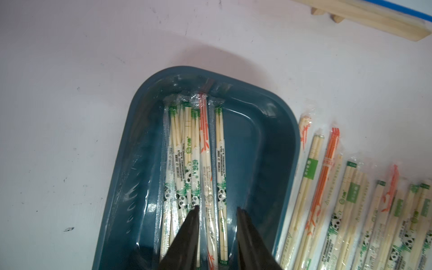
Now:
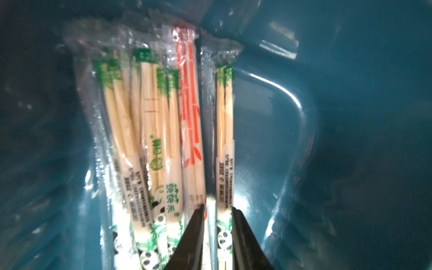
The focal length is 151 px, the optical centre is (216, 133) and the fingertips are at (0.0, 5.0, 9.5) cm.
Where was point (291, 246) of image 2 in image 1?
[257, 198]
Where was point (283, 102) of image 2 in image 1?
[247, 122]
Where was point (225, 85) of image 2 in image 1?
[219, 114]
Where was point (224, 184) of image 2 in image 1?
[220, 162]
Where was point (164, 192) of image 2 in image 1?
[191, 164]
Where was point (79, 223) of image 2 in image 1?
[148, 189]
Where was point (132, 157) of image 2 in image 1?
[179, 145]
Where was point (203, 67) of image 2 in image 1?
[210, 107]
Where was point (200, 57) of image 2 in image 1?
[208, 103]
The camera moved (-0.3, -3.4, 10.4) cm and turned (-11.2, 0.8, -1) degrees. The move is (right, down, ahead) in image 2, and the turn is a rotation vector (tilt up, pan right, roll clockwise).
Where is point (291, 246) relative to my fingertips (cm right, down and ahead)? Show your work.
Match in image 1: (257, 198)
Lens distortion: small
Corrected for the turn = (257, 198) rotated by (11.2, -0.8, 1) degrees = (251, 166)
Disparity in y = 166 - 246 = -80 px
Pixels from centre = 166 - 133 = 33 px
Depth = (focal length × move down - pixels from centre × move ahead) / disparity = (151 × (-3.4) - 33 × 10.4) / (-80) = (-513.4 - 343.2) / (-80) = -856.6 / (-80) = 10.7 cm
Right of the camera ≈ 5.3 cm
Down from the camera ≈ 7.6 cm
From the fingertips = (right, down, depth) - fingertips = (5.3, 7.6, 10.7) - (0.0, 5.0, 9.5) = (5.3, 2.6, 1.2) cm
Would closing now pinch that exact spot? no
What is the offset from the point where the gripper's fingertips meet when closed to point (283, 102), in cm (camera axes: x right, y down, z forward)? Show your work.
Match in image 1: (247, 122)
Lens distortion: small
Corrected for the turn = (247, 122) rotated by (11.2, -0.8, 1) degrees = (246, 92)
Disparity in x = 246 - 283 = -37 px
Pixels from centre = 246 - 216 = 30 px
Depth = (focal length × move right - pixels from centre × move ahead) / disparity = (151 × (-0.3) - 30 × 10.4) / (-37) = (-45.3 - 312) / (-37) = -357.3 / (-37) = 9.7 cm
Right of the camera ≈ 4.3 cm
Down from the camera ≈ -1.8 cm
From the fingertips = (right, down, depth) - fingertips = (4.3, -1.8, 9.7) - (0.0, 5.0, 9.5) = (4.3, -6.8, 0.2) cm
Would closing now pinch that exact spot? no
